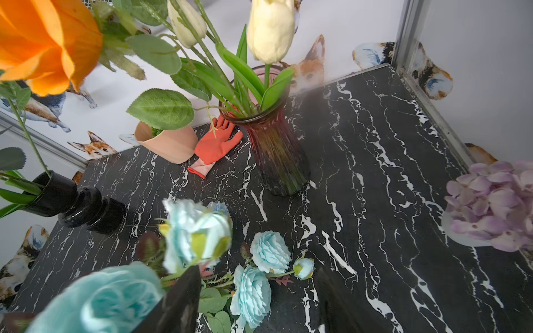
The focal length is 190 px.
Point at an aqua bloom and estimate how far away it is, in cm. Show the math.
Position in the image: (252, 296)
Edges: (233, 295), (271, 299)
Size in pixels = sqrt((271 - 233)^2 + (299 - 295)^2) = 38 px
True size ≈ 5.7 cm
Depth = focal length * true size / size in pixels = 190 * 5.7 / 38 = 28.5 cm
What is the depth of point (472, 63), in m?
0.317
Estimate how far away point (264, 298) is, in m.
0.267
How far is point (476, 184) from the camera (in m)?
0.210
